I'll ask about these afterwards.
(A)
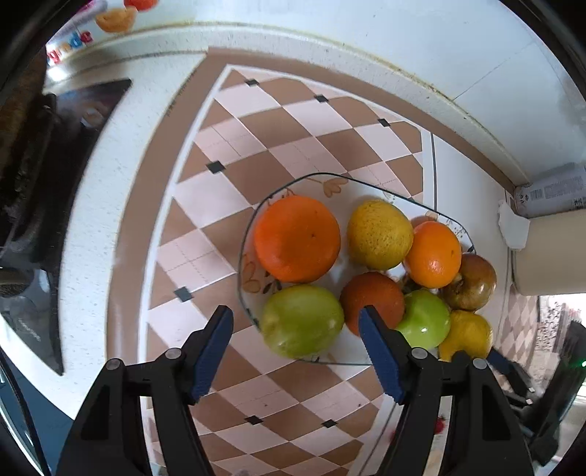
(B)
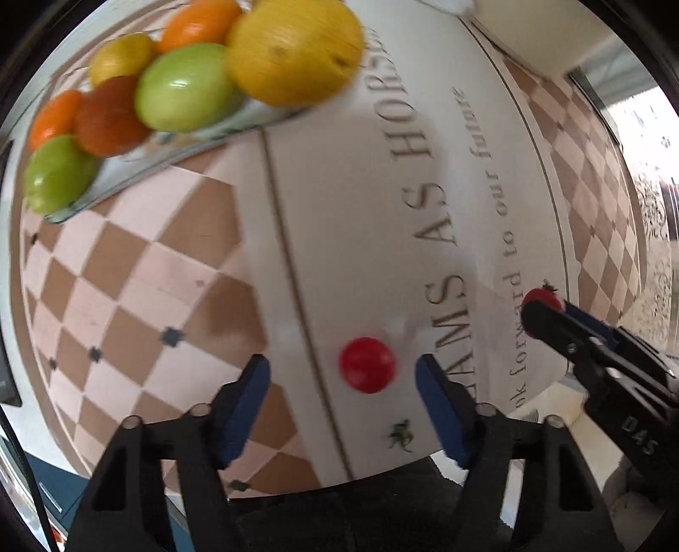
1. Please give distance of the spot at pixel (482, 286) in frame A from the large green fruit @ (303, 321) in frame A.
7.3 inches
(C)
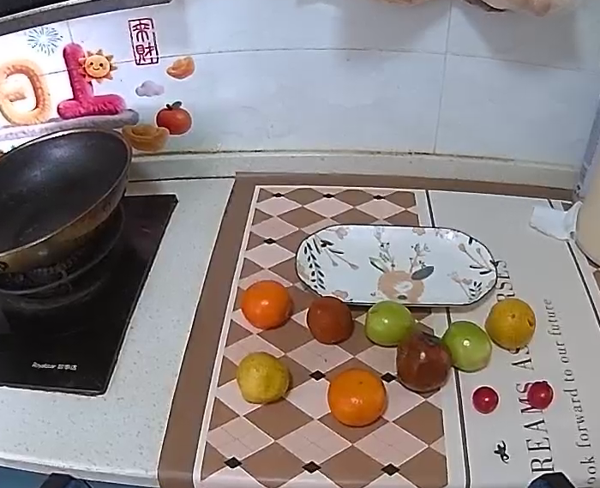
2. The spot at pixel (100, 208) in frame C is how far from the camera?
25.4 inches
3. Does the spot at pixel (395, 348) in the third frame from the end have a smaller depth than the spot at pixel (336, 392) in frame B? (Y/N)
Y
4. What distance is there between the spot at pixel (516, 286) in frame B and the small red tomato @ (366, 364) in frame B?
5.0 inches
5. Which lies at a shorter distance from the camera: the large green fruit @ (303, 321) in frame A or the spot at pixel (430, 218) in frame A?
the large green fruit @ (303, 321) in frame A
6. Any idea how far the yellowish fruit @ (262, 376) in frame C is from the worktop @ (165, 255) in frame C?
12.1 inches
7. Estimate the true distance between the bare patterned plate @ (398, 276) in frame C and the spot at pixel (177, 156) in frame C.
18.1 inches
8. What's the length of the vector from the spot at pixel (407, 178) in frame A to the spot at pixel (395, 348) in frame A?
8.6 inches
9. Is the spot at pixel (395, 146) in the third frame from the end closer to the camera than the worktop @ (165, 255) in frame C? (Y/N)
Y
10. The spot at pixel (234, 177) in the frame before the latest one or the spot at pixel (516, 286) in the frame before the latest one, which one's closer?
the spot at pixel (234, 177) in the frame before the latest one
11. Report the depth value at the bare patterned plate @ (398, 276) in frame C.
28.3 inches
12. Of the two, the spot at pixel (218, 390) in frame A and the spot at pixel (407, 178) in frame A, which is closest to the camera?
the spot at pixel (218, 390) in frame A
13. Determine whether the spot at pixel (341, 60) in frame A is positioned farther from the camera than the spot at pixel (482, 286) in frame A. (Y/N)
Y
